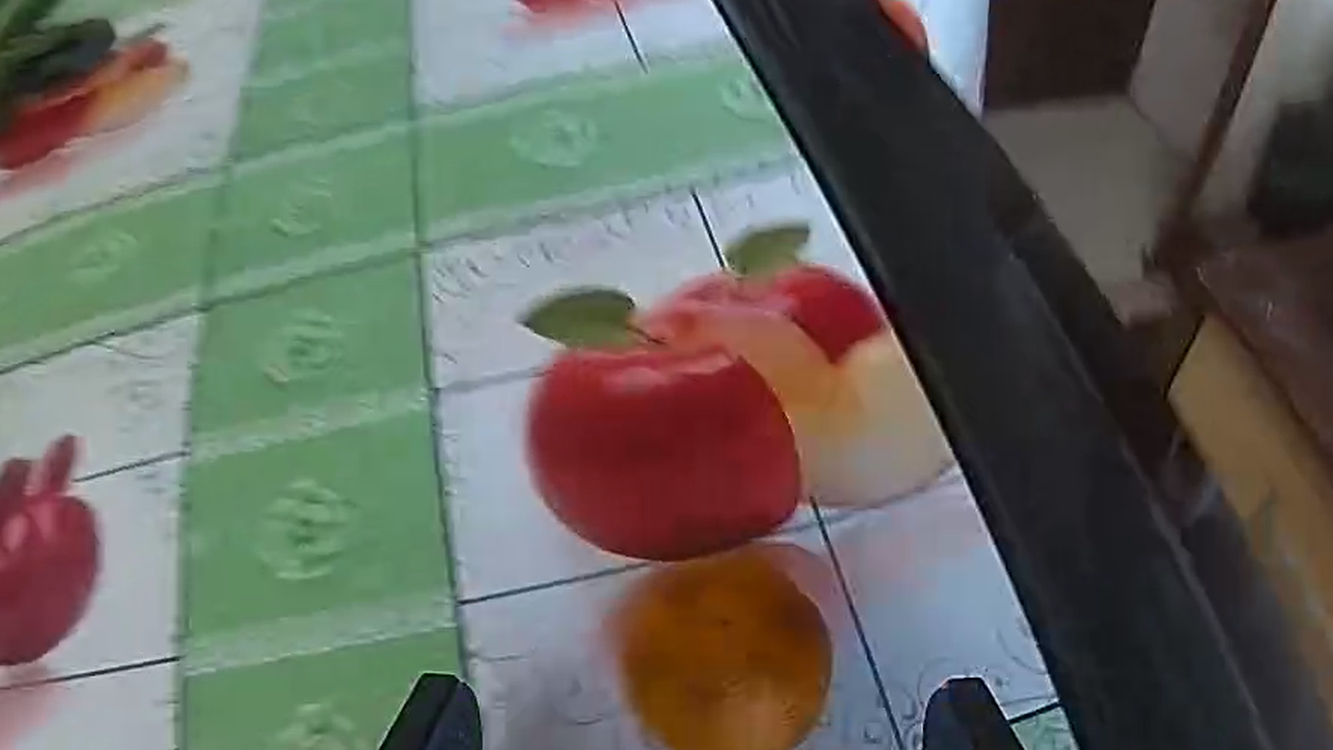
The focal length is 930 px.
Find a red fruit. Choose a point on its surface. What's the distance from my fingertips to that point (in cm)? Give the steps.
Where the fingertips would meet: at (698, 709), depth ≈ 12.9 cm
Red fruit: at (661, 450), depth ≈ 17.7 cm
Forward = object depth - fingertip depth = 17.7 - 12.9 = 4.8 cm
Right of the fingertips ≈ -0.7 cm
Down from the fingertips ≈ -3.7 cm
Distance = √(forward² + right² + down²) = √(4.8² + (-0.7)² + (-3.7)²) = 6.1 cm
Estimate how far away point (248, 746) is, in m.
0.146
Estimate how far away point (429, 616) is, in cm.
16.0
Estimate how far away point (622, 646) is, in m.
0.156
